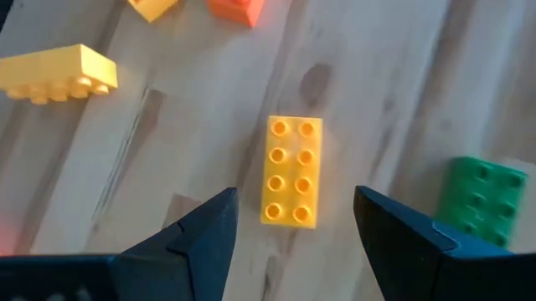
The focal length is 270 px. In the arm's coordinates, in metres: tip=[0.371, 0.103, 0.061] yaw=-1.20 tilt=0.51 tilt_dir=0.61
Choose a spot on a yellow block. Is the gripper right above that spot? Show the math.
Yellow block: pixel (292, 170)
Spot straight below the gripper: (302, 194)
Offset right in the image ≈ -0.006 m
Offset up in the image ≈ 0.014 m
Image right, in the arm's axes = (cos(yaw), sin(yaw)) = (cos(-1.20), sin(-1.20)) = (0.362, -0.932)
Image up, in the arm's axes = (-sin(yaw), cos(yaw)) = (0.932, 0.362)
Move = offset right × image right + offset up × image up = -0.006 × (0.362, -0.932) + 0.014 × (0.932, 0.362) = (0.011, 0.011) m
Target = tip + move = (0.371, 0.103) + (0.011, 0.011) = (0.382, 0.114) m
Length of the move = √(0.011² + 0.011²) = 0.016 m
Lined up (within 0.02 m)? 0.016 < 0.02, so yes
